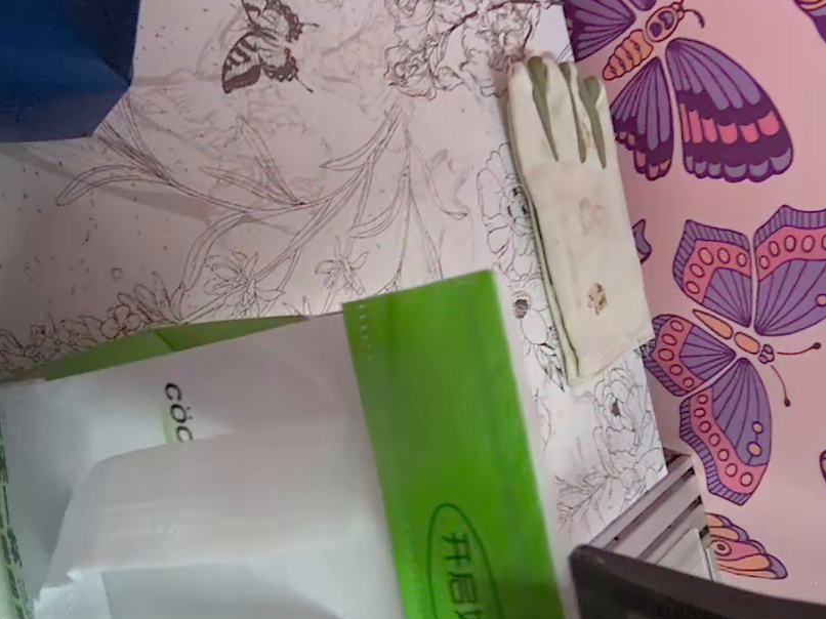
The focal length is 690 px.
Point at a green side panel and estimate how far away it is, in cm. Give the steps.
Location: (447, 504)
Edge pixels: (406, 618), (557, 587)
Size in pixels = sqrt((557 - 406)**2 + (618 - 587)**2) = 154 px
Physical size ~ 3.1 cm
Depth = focal length * physical size / size in pixels = 690 * 3.1 / 154 = 13.9 cm
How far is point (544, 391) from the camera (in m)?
0.56
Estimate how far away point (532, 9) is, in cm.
62.4
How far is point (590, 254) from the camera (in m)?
0.60
